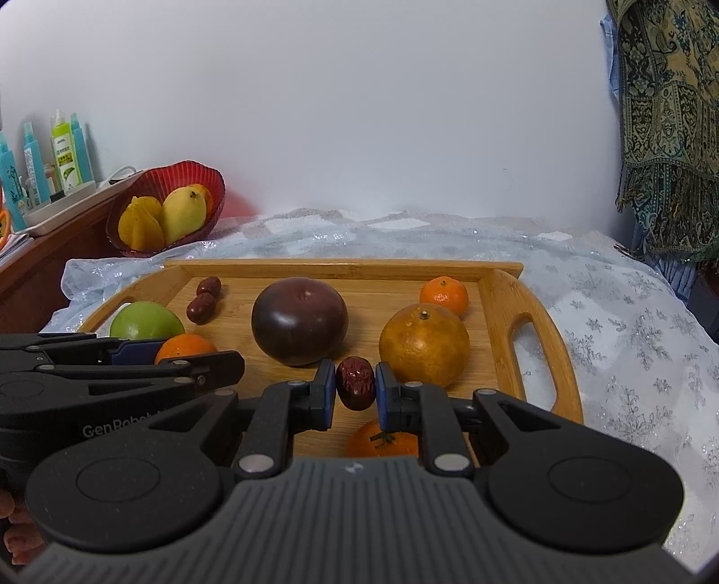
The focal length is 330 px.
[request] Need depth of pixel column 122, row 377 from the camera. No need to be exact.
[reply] about 10 centimeters
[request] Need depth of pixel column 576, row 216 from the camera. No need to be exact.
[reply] about 53 centimeters
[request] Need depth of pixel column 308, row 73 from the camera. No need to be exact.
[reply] about 49 centimeters
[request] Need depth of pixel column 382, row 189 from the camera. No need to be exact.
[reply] about 58 centimeters
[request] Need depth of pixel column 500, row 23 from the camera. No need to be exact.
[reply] about 38 centimeters
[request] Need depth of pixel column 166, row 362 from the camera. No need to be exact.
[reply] about 13 centimeters
